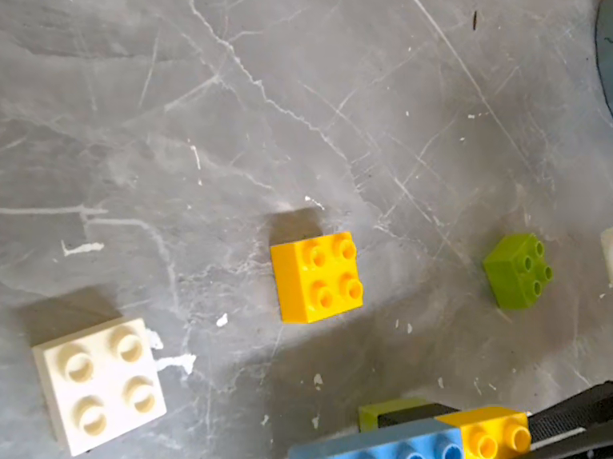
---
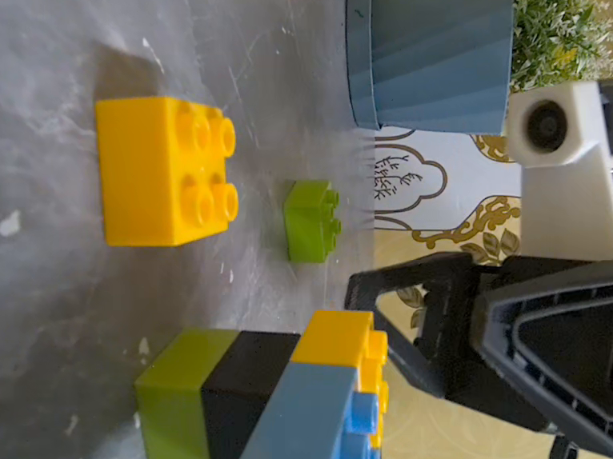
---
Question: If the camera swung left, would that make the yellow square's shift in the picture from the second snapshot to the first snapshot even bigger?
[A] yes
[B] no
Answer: A

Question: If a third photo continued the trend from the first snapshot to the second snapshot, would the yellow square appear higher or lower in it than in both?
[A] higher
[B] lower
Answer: A

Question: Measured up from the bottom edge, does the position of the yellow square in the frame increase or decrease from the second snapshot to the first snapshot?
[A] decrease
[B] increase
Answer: A

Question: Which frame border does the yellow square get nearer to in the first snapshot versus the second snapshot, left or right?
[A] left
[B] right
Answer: B

